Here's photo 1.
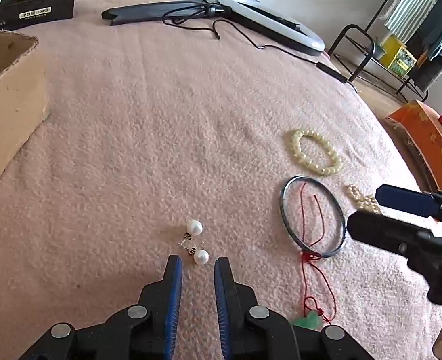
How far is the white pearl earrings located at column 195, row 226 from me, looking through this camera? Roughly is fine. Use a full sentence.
The range from the camera to the white pearl earrings located at column 195, row 226 is 0.14 meters.
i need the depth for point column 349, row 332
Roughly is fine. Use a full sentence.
Relative to the camera, point column 349, row 332 sits at a depth of 0.14 meters.
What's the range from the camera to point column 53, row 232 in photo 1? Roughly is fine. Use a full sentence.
In camera coordinates, point column 53, row 232 in photo 1 has a depth of 0.11 meters.
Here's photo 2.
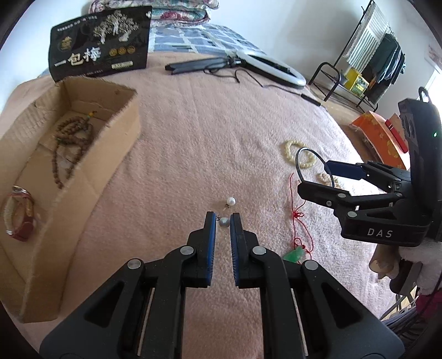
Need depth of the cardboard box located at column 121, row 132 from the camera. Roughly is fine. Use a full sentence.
The cardboard box located at column 121, row 132 is at a depth of 0.14 meters.
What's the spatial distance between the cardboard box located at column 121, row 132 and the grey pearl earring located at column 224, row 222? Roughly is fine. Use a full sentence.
Measured in 3D, the distance from the cardboard box located at column 121, row 132 to the grey pearl earring located at column 224, row 222 is 0.13 meters.
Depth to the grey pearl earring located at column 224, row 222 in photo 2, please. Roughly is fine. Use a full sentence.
Judging by eye, the grey pearl earring located at column 224, row 222 in photo 2 is 0.16 meters from the camera.
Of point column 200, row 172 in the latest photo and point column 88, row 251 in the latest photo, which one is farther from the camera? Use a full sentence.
Of the two, point column 88, row 251 in the latest photo and point column 200, row 172 in the latest photo, the farther is point column 200, row 172 in the latest photo.
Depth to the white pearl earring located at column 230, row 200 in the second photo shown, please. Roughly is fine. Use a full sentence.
The distance from the camera to the white pearl earring located at column 230, row 200 in the second photo shown is 0.17 meters.
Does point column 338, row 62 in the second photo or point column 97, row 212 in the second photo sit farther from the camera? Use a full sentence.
Of point column 338, row 62 in the second photo and point column 97, row 212 in the second photo, the more distant from the viewpoint is point column 338, row 62 in the second photo.
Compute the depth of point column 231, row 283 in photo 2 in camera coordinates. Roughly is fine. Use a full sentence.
Looking through the camera, point column 231, row 283 in photo 2 is about 0.13 meters away.
